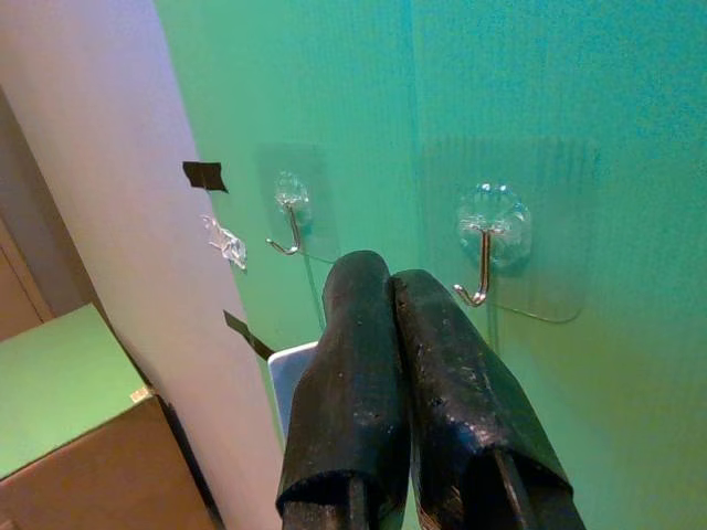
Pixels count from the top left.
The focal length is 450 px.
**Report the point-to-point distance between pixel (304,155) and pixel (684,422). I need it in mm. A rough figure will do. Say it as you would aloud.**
one hundred sixty millimetres

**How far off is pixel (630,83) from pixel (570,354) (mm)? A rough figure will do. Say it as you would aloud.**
seventy-seven millimetres

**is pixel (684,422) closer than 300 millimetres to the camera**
yes

